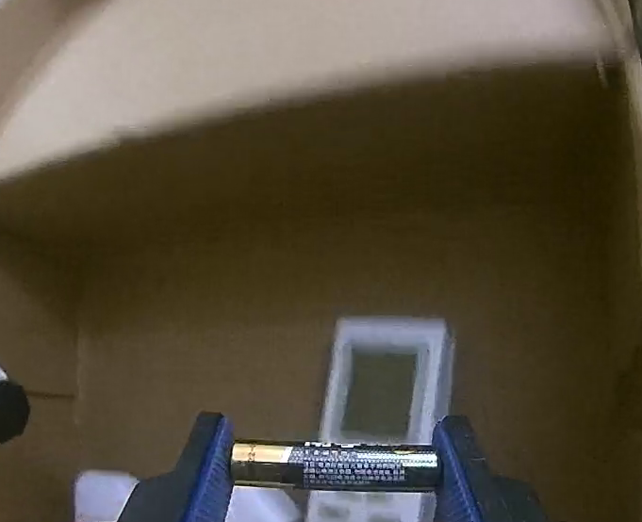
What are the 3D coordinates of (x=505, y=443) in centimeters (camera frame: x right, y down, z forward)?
(7.1, 7.0, 20.7)

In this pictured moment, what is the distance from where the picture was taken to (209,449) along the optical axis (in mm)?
102

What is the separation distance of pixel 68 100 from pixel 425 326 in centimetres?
17.1

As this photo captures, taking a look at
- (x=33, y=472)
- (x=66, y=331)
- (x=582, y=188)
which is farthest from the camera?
(x=66, y=331)

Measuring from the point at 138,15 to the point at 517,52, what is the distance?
189mm

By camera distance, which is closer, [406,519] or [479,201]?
[406,519]

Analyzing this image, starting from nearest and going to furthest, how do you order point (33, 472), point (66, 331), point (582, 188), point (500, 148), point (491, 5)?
point (491, 5), point (500, 148), point (582, 188), point (33, 472), point (66, 331)

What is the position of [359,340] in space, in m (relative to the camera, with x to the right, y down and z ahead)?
(0.015, 0.030, 0.220)

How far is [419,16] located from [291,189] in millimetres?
87

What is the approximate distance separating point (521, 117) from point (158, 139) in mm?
113

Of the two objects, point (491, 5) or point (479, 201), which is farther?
point (479, 201)

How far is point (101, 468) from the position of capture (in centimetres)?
27.7

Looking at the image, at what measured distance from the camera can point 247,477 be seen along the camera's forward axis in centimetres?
11.1

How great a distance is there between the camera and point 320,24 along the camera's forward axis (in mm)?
178

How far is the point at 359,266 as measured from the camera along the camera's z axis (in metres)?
0.25

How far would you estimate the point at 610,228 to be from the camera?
19.6cm

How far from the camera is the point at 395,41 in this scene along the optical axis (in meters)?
0.16

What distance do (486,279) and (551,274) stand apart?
0.03 metres

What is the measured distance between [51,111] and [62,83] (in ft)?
0.08

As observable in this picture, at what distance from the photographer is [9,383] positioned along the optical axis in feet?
0.53

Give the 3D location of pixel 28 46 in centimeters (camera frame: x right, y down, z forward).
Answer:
(-16.7, -12.3, 28.5)

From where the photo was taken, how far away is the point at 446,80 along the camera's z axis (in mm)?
148
